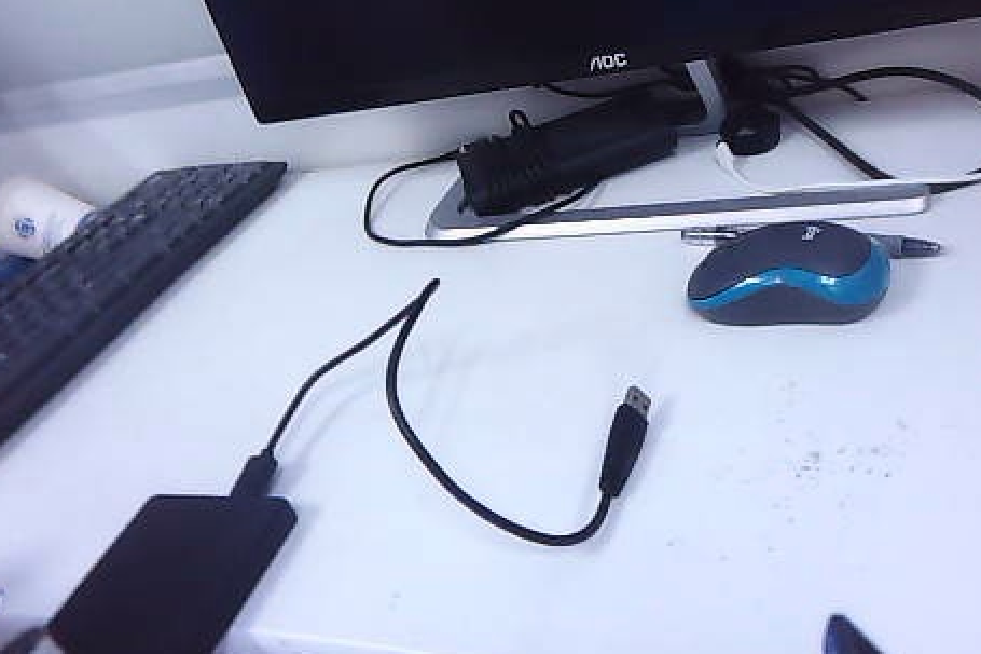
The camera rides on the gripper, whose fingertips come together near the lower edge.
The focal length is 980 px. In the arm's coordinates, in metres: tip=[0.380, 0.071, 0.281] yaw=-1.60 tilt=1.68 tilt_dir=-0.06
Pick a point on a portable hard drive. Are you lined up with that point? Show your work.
Portable hard drive: at (169, 607)
Spot straight below the gripper: below the picture
Error right in the picture ≈ -0.197 m
Error up in the picture ≈ 0.225 m
Picture right, in the arm's axes = (cos(yaw), sin(yaw)) = (cos(-1.60), sin(-1.60)) = (-0.029, -1.000)
Picture up, in the arm's axes = (-sin(yaw), cos(yaw)) = (1.000, -0.029)
Move = error right × picture right + error up × picture up = -0.197 × (-0.029, -1.000) + 0.225 × (1.000, -0.029) = (0.231, 0.190) m
New position = tip + move = (0.380, 0.071) + (0.231, 0.190) = (0.611, 0.261) m
Length of the move = √(0.231² + 0.190²) = 0.299 m
Lined up (within 0.02 m)? 0.299 ≥ 0.02, so no
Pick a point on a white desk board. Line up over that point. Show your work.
White desk board: at (484, 383)
Spot straight below the gripper: below the picture
Error right in the picture ≈ -0.075 m
Error up in the picture ≈ 0.352 m
Picture right, in the arm's axes = (cos(yaw), sin(yaw)) = (cos(-1.60), sin(-1.60)) = (-0.029, -1.000)
Picture up, in the arm's axes = (-sin(yaw), cos(yaw)) = (1.000, -0.029)
Move = error right × picture right + error up × picture up = -0.075 × (-0.029, -1.000) + 0.352 × (1.000, -0.029) = (0.354, 0.065) m
New position = tip + move = (0.380, 0.071) + (0.354, 0.065) = (0.734, 0.136) m
Length of the move = √(0.354² + 0.065²) = 0.360 m
Lined up before the move (within 0.02 m)? 0.360 ≥ 0.02, so no
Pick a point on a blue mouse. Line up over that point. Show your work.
Blue mouse: at (790, 275)
Spot straight below the gripper: below the picture
Error right in the picture ≈ 0.083 m
Error up in the picture ≈ 0.342 m
Picture right, in the arm's axes = (cos(yaw), sin(yaw)) = (cos(-1.60), sin(-1.60)) = (-0.029, -1.000)
Picture up, in the arm's axes = (-sin(yaw), cos(yaw)) = (1.000, -0.029)
Move = error right × picture right + error up × picture up = 0.083 × (-0.029, -1.000) + 0.342 × (1.000, -0.029) = (0.340, -0.093) m
New position = tip + move = (0.380, 0.071) + (0.340, -0.093) = (0.720, -0.022) m
Length of the move = √(0.340² + (-0.093)²) = 0.352 m
Lined up before the move (within 0.02 m)? 0.352 ≥ 0.02, so no
